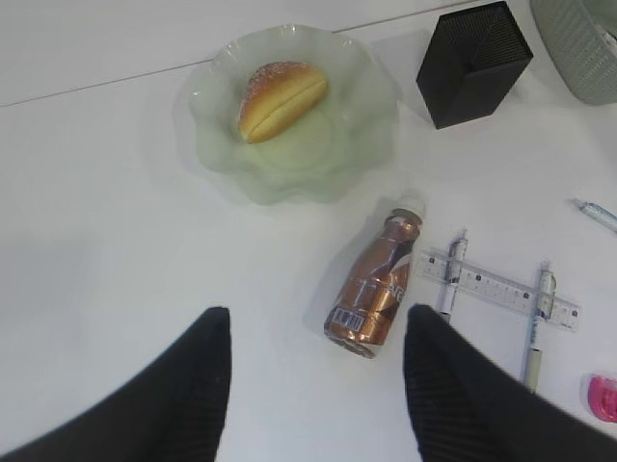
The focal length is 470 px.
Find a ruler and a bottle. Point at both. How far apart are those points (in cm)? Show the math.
Ruler: at (492, 288), depth ≈ 49.4 cm
Bottle: at (361, 318), depth ≈ 43.1 cm
Gap across the image ≈ 14.3 cm
Depth gap = 49.4 − 43.1 = 6.3 cm
Distance = √(gap across the image² + depth gap²) = √(14.3² + 6.3²) = 15.6 cm
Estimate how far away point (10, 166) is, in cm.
53.9
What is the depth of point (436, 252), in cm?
51.0
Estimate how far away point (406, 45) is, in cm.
59.8
